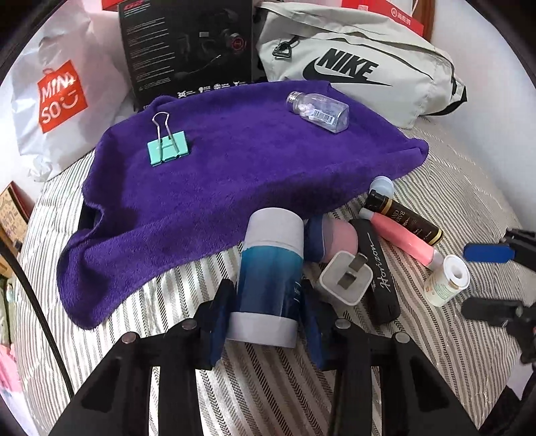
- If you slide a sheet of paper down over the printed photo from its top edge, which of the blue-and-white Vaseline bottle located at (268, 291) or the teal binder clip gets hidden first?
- The teal binder clip
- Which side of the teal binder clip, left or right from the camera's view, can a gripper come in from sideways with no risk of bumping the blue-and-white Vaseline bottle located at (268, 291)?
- Left
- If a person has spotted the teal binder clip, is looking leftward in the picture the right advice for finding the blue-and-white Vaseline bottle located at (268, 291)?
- No
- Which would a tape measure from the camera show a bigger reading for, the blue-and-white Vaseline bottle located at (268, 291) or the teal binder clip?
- The teal binder clip
